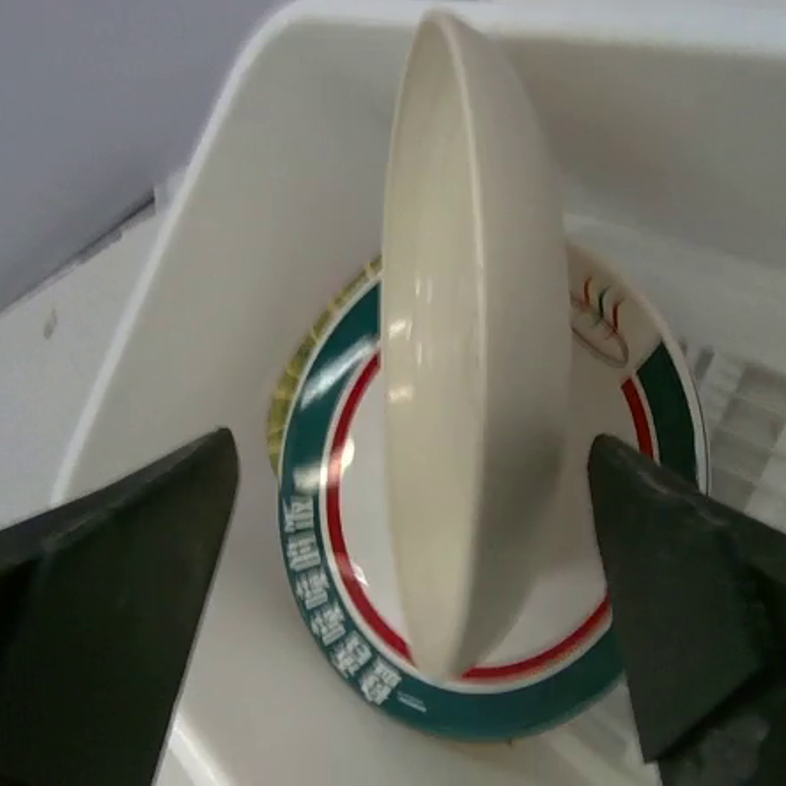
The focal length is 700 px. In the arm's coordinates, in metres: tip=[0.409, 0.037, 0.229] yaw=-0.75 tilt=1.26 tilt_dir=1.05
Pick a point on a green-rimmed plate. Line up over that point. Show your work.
Green-rimmed plate: pixel (631, 386)
Where the gripper would land: (683, 519)
Error right in the image ≈ 0.008 m, after correcting for the viewing angle (in raw pixels, the point is left of the landing spot)
Error up in the image ≈ 0.040 m
Image right, in the arm's axes = (cos(yaw), sin(yaw)) = (cos(-0.75), sin(-0.75)) = (0.732, -0.682)
Image up, in the arm's axes = (-sin(yaw), cos(yaw)) = (0.682, 0.732)
Move = error right · image right + error up · image up = 0.008 · (0.732, -0.682) + 0.040 · (0.682, 0.732) = (0.033, 0.024) m
Goal = tip + move = (0.409, 0.037) + (0.033, 0.024) = (0.442, 0.061) m
Length of the move = √(0.033² + 0.024²) = 0.041 m
Lined up to begin with (within 0.02 m)? 0.041 ≥ 0.02, so no
